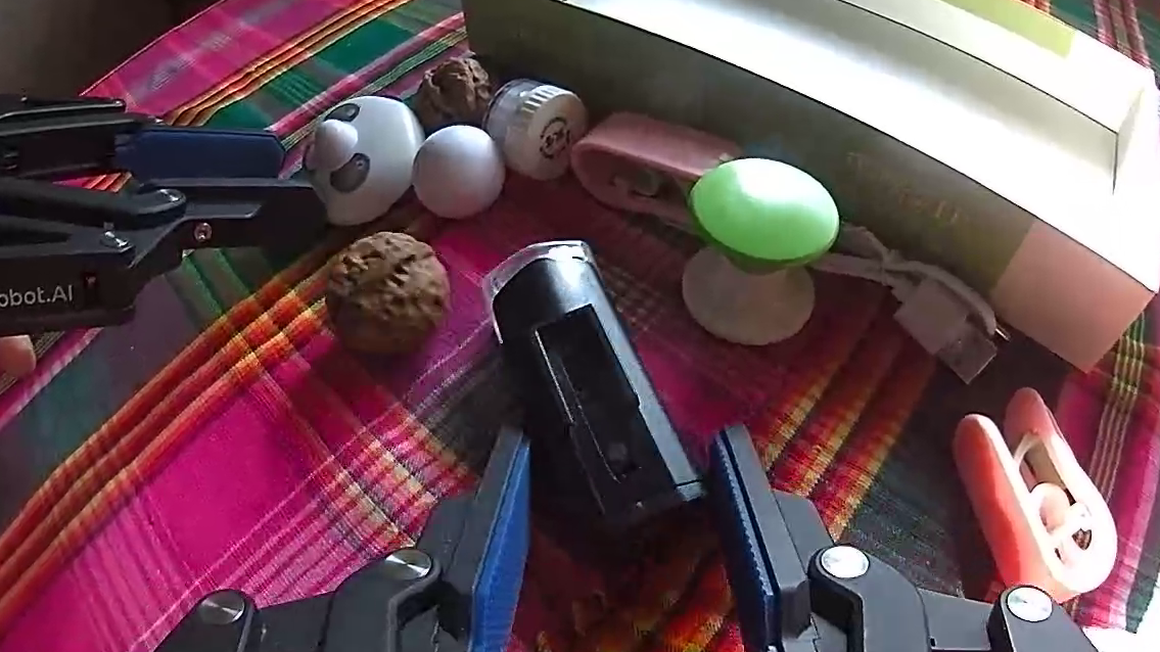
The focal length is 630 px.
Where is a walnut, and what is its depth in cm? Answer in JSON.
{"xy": [385, 285], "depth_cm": 13.7}
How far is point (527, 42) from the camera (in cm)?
20.8
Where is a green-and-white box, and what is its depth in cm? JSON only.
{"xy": [981, 133], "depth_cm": 19.9}
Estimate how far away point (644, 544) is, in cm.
10.9
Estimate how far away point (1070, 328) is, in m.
0.130
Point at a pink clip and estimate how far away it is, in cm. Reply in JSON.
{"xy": [1044, 516], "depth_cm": 10.4}
